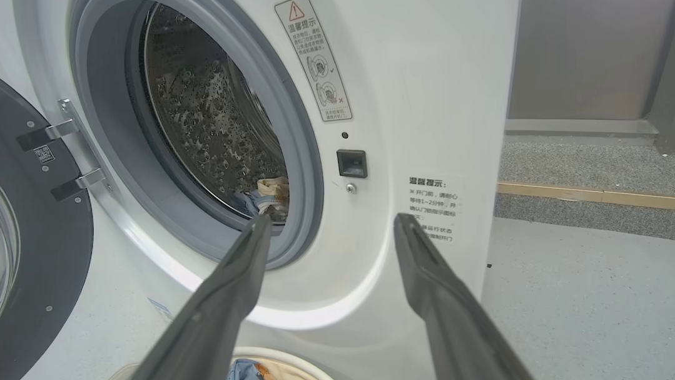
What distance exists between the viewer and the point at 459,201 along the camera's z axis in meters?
0.194

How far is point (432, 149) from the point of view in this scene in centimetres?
18.4

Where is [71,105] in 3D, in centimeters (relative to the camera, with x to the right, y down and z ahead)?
(-35.3, -11.2, 38.7)

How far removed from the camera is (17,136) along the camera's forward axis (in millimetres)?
352

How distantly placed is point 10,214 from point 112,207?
13.4 centimetres

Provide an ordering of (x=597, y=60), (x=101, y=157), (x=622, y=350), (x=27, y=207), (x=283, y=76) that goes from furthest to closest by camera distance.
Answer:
(x=597, y=60)
(x=622, y=350)
(x=101, y=157)
(x=27, y=207)
(x=283, y=76)

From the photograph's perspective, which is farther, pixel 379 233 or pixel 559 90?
pixel 559 90

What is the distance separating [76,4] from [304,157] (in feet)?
0.912

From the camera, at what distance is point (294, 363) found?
1.312ft

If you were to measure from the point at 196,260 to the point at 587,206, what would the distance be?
0.910 metres

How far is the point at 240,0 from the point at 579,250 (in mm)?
907

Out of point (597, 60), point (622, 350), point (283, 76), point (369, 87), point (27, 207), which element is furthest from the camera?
point (597, 60)

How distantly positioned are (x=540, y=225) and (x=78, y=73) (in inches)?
40.30

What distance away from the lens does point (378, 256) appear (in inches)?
10.46

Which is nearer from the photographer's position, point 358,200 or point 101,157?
point 358,200

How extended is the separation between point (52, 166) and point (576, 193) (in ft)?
3.466

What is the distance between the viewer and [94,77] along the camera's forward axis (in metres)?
0.345

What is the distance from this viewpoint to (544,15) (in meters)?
0.878

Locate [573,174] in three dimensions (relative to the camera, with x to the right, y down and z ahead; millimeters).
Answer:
(633, -40, 819)

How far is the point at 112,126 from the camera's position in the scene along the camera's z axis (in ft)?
1.279

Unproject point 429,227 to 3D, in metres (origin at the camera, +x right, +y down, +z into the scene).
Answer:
(0.063, 0.026, 0.214)

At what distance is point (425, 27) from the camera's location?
0.500 ft

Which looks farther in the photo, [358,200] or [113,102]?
[113,102]
